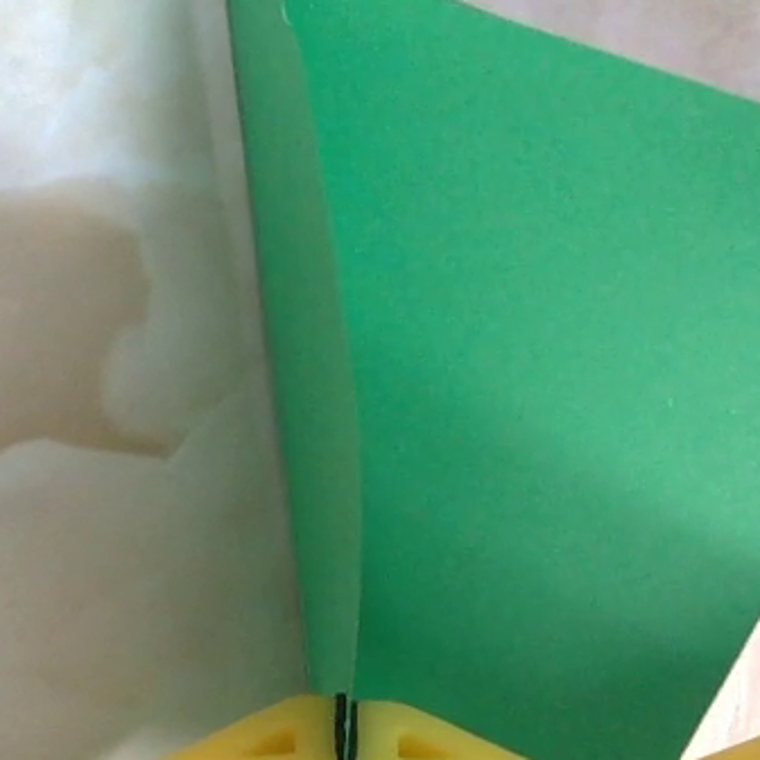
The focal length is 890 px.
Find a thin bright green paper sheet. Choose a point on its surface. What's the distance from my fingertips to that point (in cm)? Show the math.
Where the fingertips would meet: pixel (347, 748), depth ≈ 9.4 cm
Thin bright green paper sheet: pixel (634, 292), depth ≈ 9.5 cm
Ahead = object depth - fingertip depth = 9.5 - 9.4 = 0.1 cm
Right of the fingertips ≈ 3.1 cm
Down from the fingertips ≈ -4.8 cm
Distance = √(ahead² + right² + down²) = √(0.1² + 3.1² + (-4.8)²) = 5.7 cm
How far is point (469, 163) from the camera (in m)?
0.10
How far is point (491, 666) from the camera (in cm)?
11.0
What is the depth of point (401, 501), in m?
0.11
